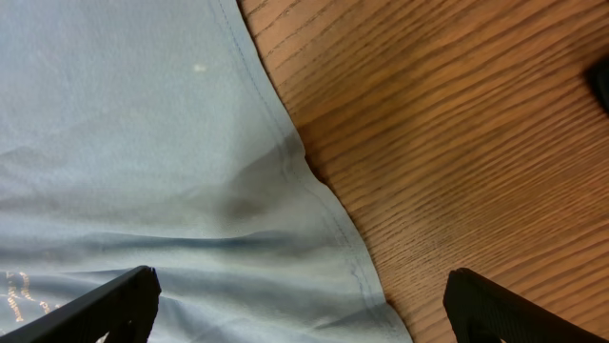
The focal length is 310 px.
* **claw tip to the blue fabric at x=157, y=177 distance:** 15 cm
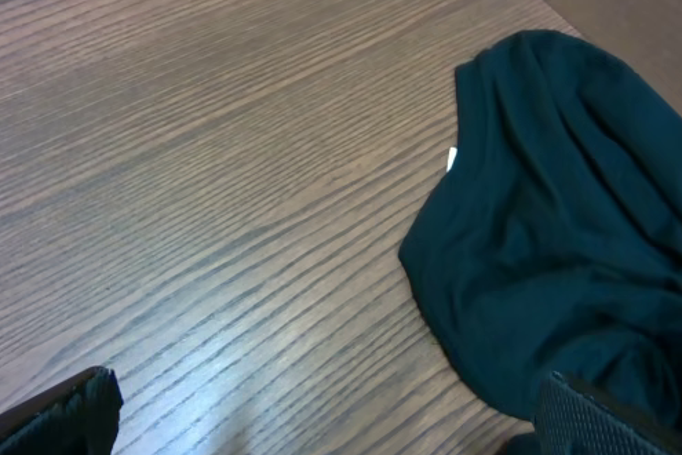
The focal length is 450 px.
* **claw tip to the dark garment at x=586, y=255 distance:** 24 cm
